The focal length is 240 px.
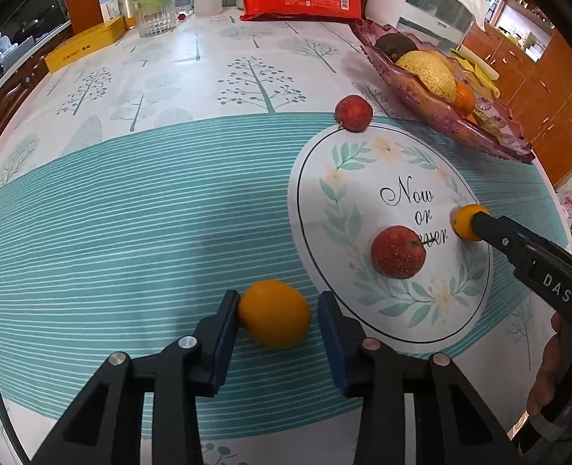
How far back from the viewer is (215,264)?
0.436 ft

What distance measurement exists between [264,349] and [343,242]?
80 millimetres

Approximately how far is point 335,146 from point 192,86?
0.517 ft

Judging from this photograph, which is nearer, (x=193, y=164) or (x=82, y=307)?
(x=82, y=307)

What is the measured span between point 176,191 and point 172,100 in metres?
0.114

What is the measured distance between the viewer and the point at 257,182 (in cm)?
16.0

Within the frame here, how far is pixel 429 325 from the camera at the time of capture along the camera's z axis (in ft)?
0.438

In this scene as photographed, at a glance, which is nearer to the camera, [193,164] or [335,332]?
[335,332]

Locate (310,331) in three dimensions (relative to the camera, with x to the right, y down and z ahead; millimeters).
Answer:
(14, 54, 125)

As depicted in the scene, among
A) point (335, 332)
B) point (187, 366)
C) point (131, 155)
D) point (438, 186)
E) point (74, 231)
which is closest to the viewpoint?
point (187, 366)

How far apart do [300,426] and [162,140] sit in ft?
0.726

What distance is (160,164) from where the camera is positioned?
15.7 cm

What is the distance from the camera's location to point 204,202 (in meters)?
0.148

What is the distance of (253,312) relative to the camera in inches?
4.02

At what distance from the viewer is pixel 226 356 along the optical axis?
0.274 ft

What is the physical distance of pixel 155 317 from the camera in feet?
0.375

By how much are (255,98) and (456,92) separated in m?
0.197

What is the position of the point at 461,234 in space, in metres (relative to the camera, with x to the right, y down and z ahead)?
(0.148, 0.001, 0.164)

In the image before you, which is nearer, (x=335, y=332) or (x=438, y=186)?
(x=335, y=332)

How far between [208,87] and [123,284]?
198mm

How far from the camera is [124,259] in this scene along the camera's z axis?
125mm

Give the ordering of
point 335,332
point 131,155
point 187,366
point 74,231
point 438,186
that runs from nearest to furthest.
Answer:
point 187,366 → point 335,332 → point 74,231 → point 131,155 → point 438,186

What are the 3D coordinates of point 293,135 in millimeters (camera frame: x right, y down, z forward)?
(6, -79, 184)
